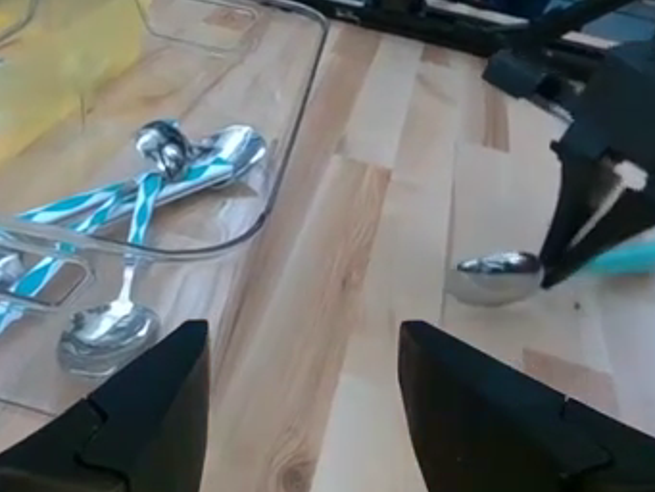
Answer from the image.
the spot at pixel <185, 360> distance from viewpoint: 0.086 meters
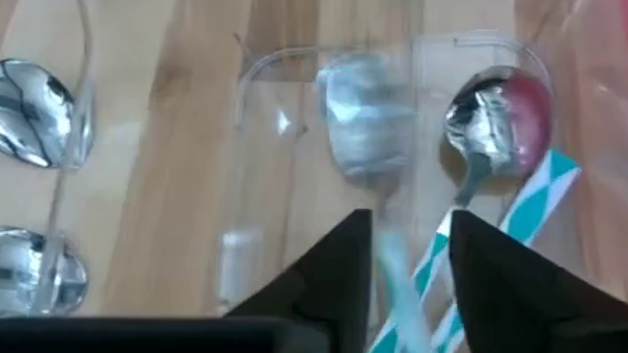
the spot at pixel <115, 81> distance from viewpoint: 0.236 meters
